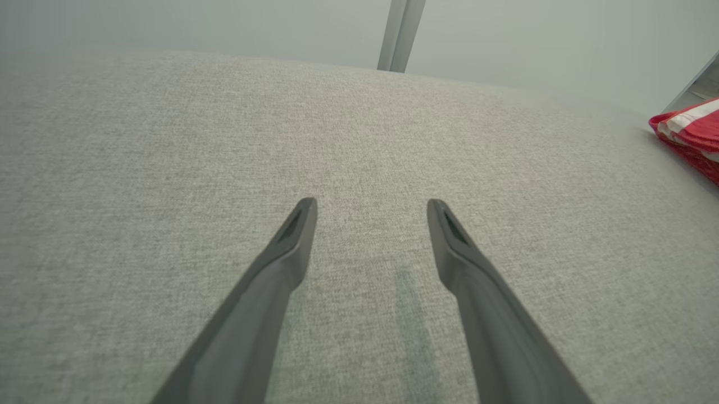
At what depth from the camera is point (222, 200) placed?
133mm

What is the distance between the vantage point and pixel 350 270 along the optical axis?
12.0 centimetres

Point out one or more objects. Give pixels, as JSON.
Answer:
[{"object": "garment", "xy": [691, 132]}]

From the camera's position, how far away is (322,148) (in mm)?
175

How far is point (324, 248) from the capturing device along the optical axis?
125mm

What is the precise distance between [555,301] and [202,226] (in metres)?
0.170

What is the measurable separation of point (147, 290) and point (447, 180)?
0.535ft

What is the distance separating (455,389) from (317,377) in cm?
5.1

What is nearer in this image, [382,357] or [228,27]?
[382,357]

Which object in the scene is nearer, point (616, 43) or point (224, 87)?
point (224, 87)

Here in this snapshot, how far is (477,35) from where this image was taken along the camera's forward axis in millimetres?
618

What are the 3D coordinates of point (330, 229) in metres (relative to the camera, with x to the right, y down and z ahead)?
(-0.015, 0.018, 0.132)

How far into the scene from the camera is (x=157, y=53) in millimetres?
239

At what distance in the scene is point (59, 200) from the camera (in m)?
0.115

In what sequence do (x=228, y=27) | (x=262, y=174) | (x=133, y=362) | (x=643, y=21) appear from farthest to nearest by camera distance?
1. (x=643, y=21)
2. (x=228, y=27)
3. (x=262, y=174)
4. (x=133, y=362)

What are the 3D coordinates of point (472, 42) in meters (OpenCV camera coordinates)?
(0.258, -0.351, 0.628)

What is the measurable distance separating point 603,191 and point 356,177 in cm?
19.7

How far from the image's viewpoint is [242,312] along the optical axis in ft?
0.203
